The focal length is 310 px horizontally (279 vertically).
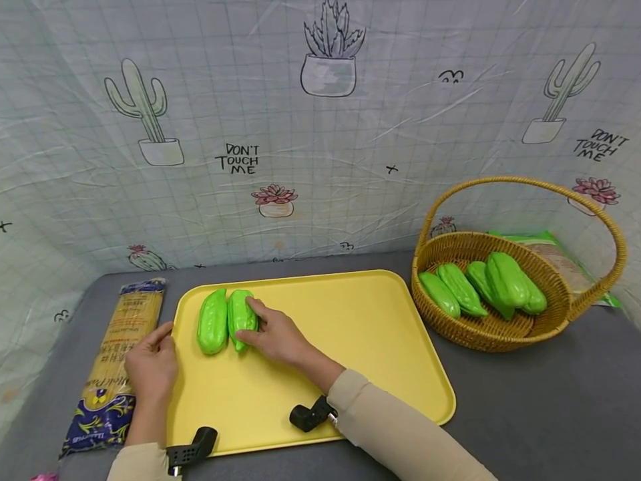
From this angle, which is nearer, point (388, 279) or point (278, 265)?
point (388, 279)

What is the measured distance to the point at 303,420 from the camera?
1.331 ft

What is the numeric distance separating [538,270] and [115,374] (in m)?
0.735

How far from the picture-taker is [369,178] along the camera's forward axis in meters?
0.580

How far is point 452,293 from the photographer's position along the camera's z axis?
21.82 inches

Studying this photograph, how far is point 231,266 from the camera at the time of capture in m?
0.689

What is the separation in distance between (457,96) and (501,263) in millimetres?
312

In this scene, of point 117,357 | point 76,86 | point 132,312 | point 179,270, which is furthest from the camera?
point 179,270

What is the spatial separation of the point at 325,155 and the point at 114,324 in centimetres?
47.8

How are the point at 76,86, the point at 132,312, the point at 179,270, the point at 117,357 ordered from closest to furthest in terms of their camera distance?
the point at 76,86
the point at 117,357
the point at 132,312
the point at 179,270

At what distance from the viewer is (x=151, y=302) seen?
56.7cm

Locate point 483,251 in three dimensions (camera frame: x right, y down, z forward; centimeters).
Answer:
(33.6, 2.4, 64.9)

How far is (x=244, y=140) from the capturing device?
0.497 metres

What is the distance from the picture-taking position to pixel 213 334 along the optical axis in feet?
1.620

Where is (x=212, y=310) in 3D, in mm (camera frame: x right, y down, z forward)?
(-183, 129, 525)

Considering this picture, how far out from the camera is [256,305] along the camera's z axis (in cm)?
51.1

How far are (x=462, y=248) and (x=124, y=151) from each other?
0.644 meters

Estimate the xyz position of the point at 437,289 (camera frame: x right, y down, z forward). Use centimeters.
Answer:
(20.8, 9.6, 55.7)

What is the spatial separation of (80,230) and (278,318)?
0.395m

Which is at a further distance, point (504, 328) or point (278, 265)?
point (278, 265)

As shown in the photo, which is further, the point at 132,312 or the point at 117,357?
the point at 132,312

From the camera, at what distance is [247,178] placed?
0.551 meters

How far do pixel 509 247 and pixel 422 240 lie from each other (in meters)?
0.194
